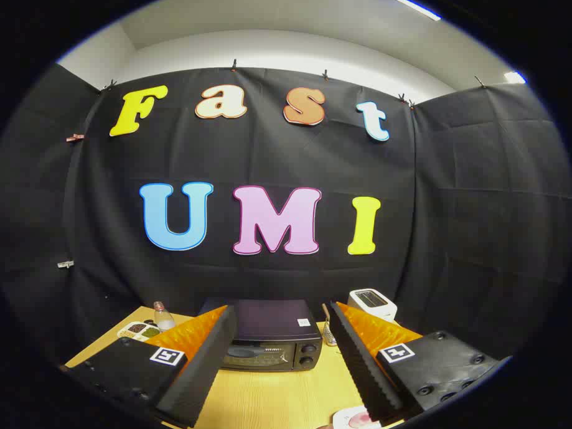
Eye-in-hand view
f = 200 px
The distance from the tray seen at <139, 330> to the handle seen at <250, 348> is 527 millimetres.
Depth-wise, of the handle seen at <250, 348> and the tray seen at <139, 330>, the nearer is the handle.
The bottle seen at <164, 316> appears at a camera distance of 454 millimetres.
Of the toaster seen at <371, 302> and the spot at pixel <251, 346>, the shallower in depth is the spot at pixel <251, 346>.
Between the spot at pixel <298, 323> and the spot at pixel <411, 100>, the nearer to the camera turns out to be the spot at pixel <298, 323>.
The distance from the toaster seen at <371, 302> to the bottle seen at <164, 316> is 692 millimetres.
Of the spot at pixel <368, 268> and the spot at pixel <217, 230>, the camera is closer to the spot at pixel <217, 230>.
From the lens, the spot at pixel <370, 277> is about 937 millimetres away.
